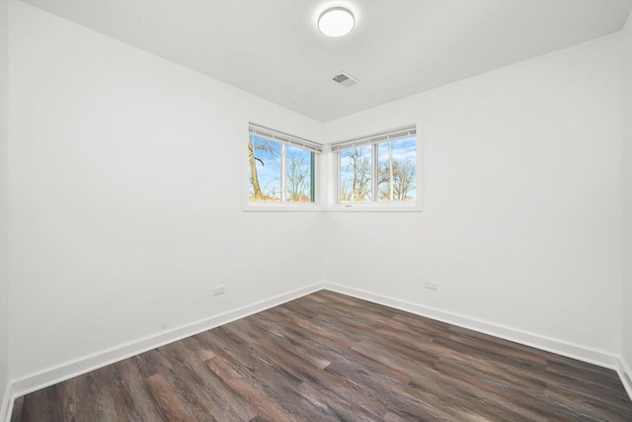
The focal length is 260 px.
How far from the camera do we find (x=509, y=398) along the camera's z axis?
1599 mm

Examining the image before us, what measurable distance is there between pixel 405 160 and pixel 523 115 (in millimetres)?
1224

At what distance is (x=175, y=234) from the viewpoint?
2342 mm

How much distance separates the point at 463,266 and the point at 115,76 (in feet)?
11.3

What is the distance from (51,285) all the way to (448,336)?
3.11 metres

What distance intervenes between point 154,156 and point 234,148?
79 cm

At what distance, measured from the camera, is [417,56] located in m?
2.26

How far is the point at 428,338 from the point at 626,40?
104 inches

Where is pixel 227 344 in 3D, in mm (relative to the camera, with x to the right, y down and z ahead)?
(-756, 1140, 2246)

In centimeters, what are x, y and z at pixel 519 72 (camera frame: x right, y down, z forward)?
(178, -121, 229)

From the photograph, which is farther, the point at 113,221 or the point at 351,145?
the point at 351,145

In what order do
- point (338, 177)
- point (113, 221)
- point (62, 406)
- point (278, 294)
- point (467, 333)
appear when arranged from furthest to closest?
point (338, 177), point (278, 294), point (467, 333), point (113, 221), point (62, 406)

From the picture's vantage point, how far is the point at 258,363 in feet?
6.47

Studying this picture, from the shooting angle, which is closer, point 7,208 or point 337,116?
point 7,208

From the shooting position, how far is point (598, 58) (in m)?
1.98

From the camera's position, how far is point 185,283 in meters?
2.40

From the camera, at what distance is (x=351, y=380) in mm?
1771

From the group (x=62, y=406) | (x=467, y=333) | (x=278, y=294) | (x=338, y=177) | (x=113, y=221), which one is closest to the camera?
(x=62, y=406)

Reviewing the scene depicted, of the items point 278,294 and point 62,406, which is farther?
point 278,294

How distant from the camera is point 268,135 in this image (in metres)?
3.25

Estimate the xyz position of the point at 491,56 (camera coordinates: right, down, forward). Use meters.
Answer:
(1.49, -1.31, 2.23)

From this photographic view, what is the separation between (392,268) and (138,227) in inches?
103

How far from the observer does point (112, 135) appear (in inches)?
78.9
